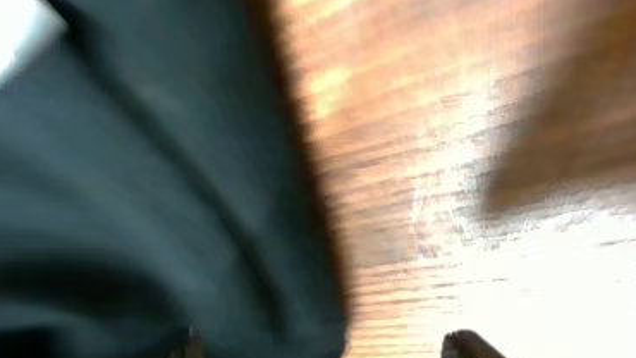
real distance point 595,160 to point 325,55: 4.9 cm
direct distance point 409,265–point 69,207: 8.0 cm
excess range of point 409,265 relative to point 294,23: 2.2 cm
